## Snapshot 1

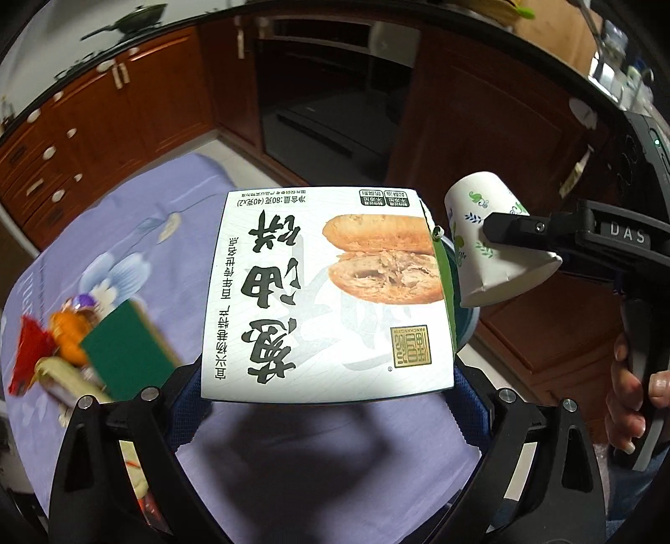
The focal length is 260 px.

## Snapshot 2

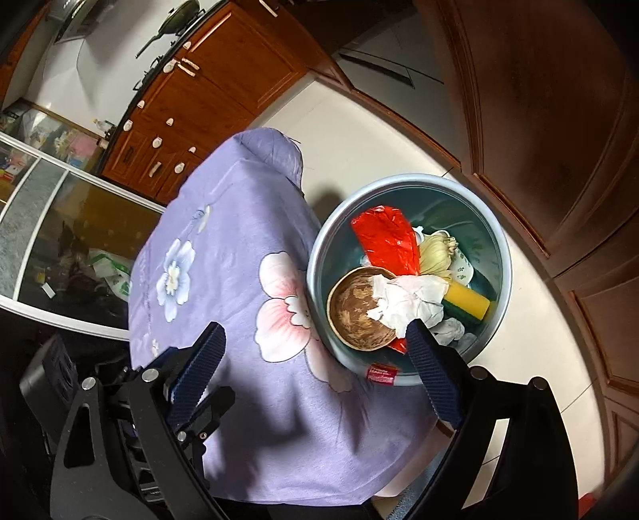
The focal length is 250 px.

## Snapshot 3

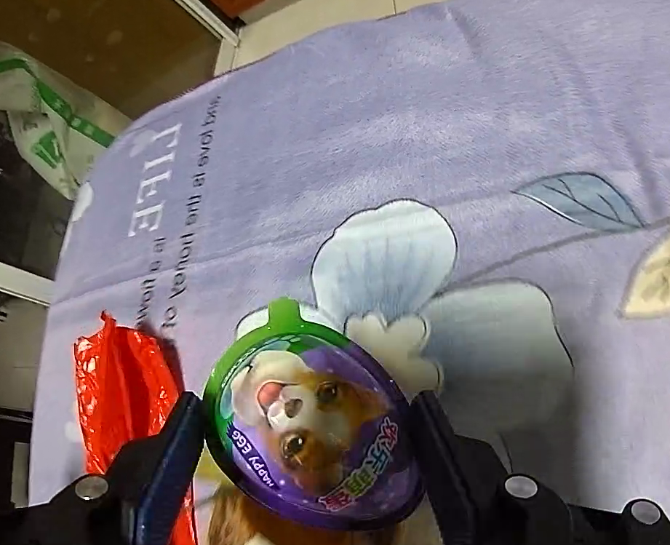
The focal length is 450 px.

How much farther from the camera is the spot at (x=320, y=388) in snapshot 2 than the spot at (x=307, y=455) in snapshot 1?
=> 27 millimeters.
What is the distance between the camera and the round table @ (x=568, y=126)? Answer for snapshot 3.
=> About 186 millimeters.
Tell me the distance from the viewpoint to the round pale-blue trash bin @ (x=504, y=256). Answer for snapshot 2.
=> About 182 millimeters.
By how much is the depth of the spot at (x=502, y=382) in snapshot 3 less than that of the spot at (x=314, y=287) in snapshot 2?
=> 119 millimeters.
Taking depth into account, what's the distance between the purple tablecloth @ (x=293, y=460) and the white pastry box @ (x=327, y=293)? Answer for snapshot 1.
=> About 164 millimeters.
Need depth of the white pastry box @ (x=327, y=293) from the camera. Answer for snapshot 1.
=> About 95 millimeters.
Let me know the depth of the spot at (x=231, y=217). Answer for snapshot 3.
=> About 278 millimeters.
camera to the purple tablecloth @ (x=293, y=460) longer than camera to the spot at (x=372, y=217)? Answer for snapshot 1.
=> Yes.
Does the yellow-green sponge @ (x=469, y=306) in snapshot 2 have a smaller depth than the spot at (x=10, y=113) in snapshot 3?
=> Yes.
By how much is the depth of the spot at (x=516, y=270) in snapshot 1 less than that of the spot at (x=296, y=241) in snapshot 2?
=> 205 millimeters.
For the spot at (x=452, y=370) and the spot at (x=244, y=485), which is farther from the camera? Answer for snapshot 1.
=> The spot at (x=244, y=485).
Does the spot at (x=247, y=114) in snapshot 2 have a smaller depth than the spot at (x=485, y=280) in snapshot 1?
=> No.
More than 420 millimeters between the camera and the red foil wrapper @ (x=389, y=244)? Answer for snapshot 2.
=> No.
